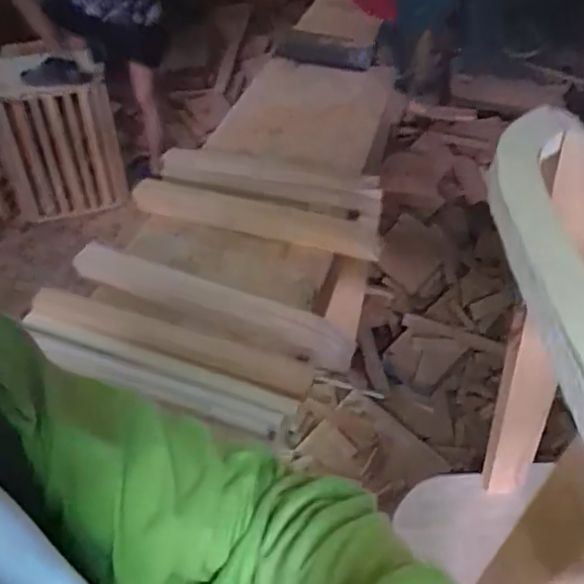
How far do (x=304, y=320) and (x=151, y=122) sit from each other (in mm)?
1833

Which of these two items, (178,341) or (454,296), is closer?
(178,341)

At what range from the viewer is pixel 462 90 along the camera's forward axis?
2.430m

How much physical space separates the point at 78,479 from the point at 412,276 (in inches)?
70.94

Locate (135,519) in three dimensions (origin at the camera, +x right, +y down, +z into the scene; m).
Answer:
(-0.073, 0.106, 0.263)

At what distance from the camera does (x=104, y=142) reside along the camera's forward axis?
91.08 inches

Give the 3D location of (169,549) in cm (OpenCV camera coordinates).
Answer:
(-5.9, 12.5, 27.2)

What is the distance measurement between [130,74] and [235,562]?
228.6 centimetres

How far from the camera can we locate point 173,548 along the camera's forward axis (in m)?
0.273

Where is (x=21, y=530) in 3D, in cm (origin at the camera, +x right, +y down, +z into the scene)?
(-10.4, 9.2, 21.6)

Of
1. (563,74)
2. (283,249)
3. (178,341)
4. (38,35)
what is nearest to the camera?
(178,341)

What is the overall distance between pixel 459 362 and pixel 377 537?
1520 mm

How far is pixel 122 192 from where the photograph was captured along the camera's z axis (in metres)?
2.387

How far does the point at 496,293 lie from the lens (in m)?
1.753

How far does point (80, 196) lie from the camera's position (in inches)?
94.07

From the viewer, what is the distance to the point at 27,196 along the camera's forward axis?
2244 millimetres

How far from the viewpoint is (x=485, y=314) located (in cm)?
168.1

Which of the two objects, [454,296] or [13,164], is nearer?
[454,296]

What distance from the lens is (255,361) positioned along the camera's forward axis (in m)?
0.859

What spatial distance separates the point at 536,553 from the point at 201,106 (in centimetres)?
268.9

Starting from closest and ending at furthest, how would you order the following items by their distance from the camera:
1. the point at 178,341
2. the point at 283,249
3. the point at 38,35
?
the point at 178,341 < the point at 283,249 < the point at 38,35

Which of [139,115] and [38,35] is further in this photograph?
[139,115]

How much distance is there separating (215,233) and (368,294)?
0.882 metres
